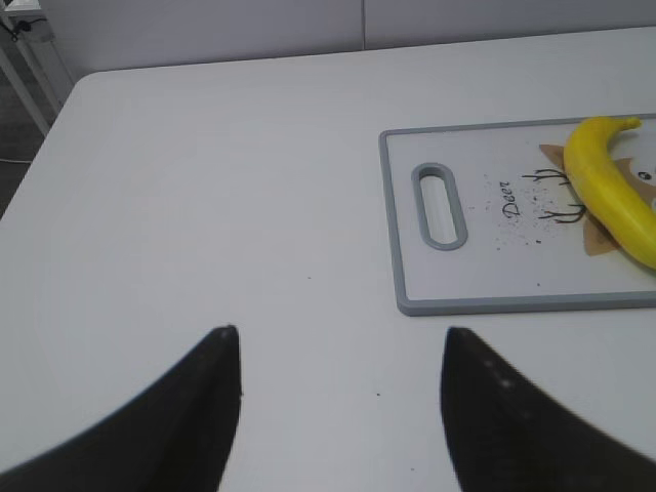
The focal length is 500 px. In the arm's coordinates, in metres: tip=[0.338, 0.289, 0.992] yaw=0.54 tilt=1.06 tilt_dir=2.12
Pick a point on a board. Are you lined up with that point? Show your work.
Board: pixel (493, 297)
Going straight down, the gripper lands: below the picture
Gap right in the picture ≈ 0.121 m
Gap up in the picture ≈ 0.164 m
Picture right, in the arm's axes = (cos(yaw), sin(yaw)) = (cos(0.54), sin(0.54)) = (0.858, 0.514)
Picture up, in the arm's axes = (-sin(yaw), cos(yaw)) = (-0.514, 0.858)
Move = gap right × picture right + gap up × picture up = 0.121 × (0.858, 0.514) + 0.164 × (-0.514, 0.858) = (0.020, 0.203) m
New position = tip + move = (0.338, 0.289) + (0.020, 0.203) = (0.358, 0.492) m
Distance to move = √(0.020² + 0.203²) = 0.204 m
Lined up (within 0.02 m)? 0.204 ≥ 0.02, so no
